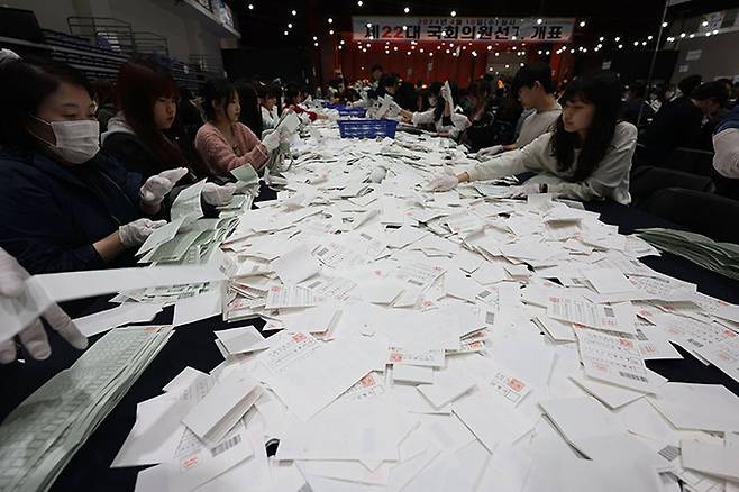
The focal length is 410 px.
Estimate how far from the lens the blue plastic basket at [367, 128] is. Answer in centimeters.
269.0
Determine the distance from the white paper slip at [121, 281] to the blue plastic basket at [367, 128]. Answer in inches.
92.3
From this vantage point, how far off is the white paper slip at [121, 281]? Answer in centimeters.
51.6
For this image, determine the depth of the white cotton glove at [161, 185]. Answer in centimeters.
115.6
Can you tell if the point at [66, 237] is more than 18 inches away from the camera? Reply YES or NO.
YES
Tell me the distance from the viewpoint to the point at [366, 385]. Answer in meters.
0.615
